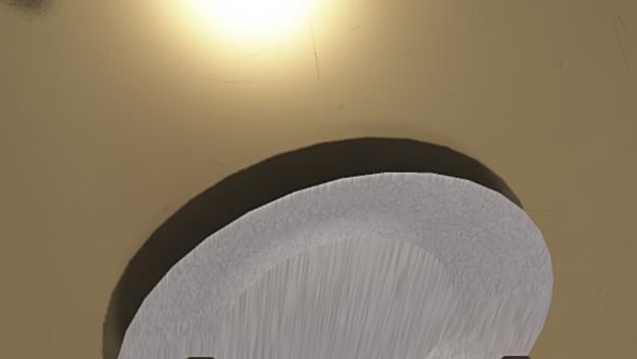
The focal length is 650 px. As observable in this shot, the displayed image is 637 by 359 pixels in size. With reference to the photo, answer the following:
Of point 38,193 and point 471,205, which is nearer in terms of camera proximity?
point 38,193

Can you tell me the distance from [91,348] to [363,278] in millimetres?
120

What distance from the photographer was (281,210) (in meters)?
0.24

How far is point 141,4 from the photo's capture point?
7.78 inches

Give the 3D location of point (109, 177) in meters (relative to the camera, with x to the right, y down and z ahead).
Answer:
(-0.074, -0.001, 0.229)

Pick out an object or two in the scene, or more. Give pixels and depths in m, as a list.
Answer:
- plate (355, 282): 0.289 m

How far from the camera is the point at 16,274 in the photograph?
0.24m

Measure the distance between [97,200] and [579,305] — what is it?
0.852 feet

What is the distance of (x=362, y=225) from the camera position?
0.27m

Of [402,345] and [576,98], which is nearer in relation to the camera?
[576,98]

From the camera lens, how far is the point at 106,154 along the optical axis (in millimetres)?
224

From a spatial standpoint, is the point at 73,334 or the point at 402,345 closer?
the point at 73,334

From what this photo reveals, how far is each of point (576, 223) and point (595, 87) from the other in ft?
0.25

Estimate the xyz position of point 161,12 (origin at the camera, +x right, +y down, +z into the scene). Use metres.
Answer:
(-0.049, -0.052, 0.201)

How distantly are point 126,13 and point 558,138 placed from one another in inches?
7.19

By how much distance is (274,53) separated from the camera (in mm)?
219

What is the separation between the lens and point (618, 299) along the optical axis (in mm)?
360

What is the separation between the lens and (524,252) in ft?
0.95
